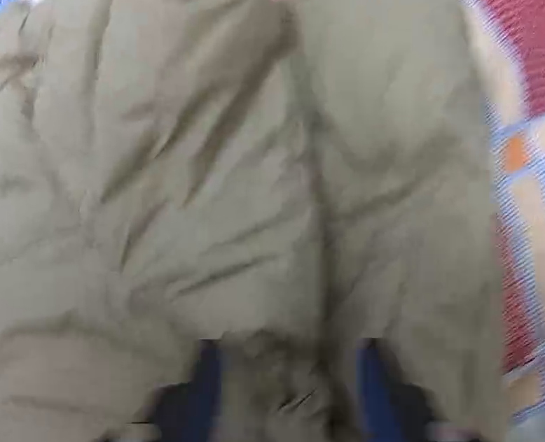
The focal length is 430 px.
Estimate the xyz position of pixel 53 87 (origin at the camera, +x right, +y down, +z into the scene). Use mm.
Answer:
(-94, -59, 163)

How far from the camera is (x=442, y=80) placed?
0.138 m

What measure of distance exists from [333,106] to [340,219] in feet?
0.140

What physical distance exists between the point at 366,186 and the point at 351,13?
7.4 cm

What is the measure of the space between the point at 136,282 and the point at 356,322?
77 millimetres

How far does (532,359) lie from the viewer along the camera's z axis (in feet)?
0.538

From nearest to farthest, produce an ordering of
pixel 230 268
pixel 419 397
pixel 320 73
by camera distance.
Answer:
pixel 419 397, pixel 230 268, pixel 320 73

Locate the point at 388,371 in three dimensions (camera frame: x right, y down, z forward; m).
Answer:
(0.028, 0.036, 0.096)

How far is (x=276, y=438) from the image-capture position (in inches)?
4.81

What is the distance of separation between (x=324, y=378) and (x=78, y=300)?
0.095 meters

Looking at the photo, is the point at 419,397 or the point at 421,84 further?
the point at 421,84

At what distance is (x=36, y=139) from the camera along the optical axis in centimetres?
17.0

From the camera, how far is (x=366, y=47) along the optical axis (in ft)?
0.506

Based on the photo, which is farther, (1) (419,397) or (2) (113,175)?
(2) (113,175)

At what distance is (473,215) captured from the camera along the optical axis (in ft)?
0.419

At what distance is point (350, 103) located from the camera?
0.155m

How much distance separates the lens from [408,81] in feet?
0.471

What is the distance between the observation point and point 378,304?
0.136m

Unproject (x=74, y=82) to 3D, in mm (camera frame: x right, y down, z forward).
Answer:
(-81, -57, 157)

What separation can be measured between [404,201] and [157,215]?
0.085 meters

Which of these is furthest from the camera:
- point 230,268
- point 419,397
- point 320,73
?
point 320,73

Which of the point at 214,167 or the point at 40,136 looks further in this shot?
the point at 40,136

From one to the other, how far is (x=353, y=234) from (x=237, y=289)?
46mm
